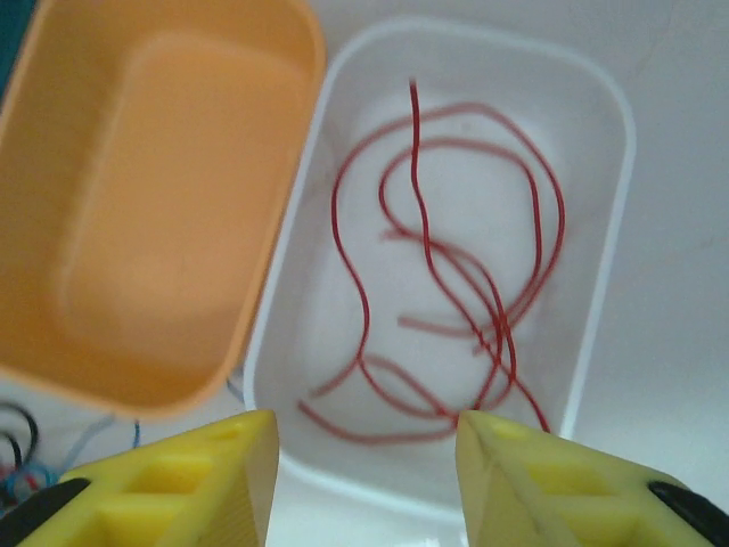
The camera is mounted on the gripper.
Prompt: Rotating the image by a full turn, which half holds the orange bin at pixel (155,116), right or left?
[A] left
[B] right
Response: A

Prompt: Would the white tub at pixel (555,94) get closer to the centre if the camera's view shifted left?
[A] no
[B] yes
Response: A

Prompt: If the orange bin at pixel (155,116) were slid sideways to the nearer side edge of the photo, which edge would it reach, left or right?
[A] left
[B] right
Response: A

